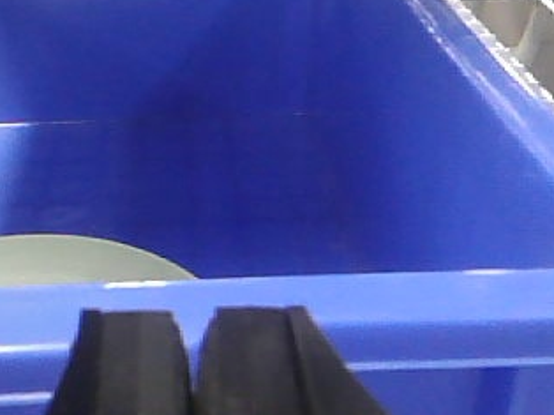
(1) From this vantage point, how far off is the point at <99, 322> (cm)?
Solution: 10.6 cm
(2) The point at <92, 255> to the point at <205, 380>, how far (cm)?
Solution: 35.8 cm
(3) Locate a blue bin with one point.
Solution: <0, 348>
